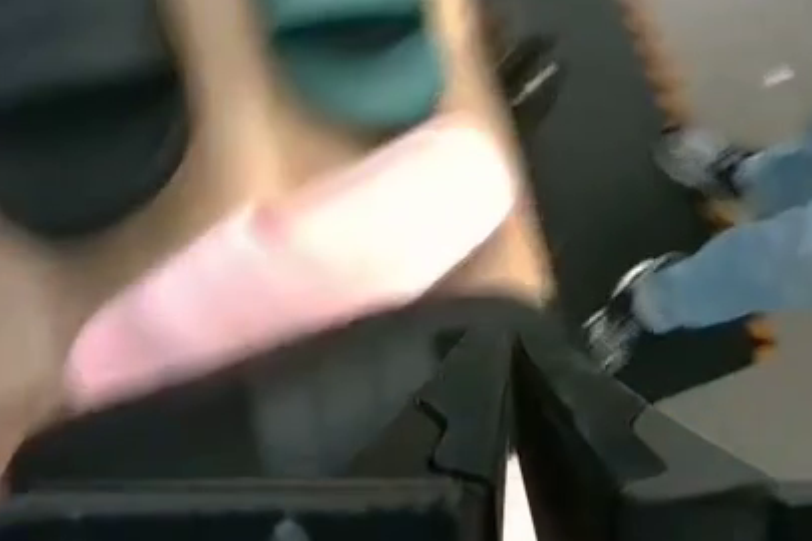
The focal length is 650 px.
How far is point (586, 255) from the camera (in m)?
1.242
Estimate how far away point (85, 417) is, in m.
0.291
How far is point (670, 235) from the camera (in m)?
1.276
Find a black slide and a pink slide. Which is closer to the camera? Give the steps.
Black slide: at (55, 45), depth: about 28.2 cm
Pink slide: at (321, 257), depth: about 34.1 cm
Depths: 28.2 < 34.1
Closer to the camera: black slide
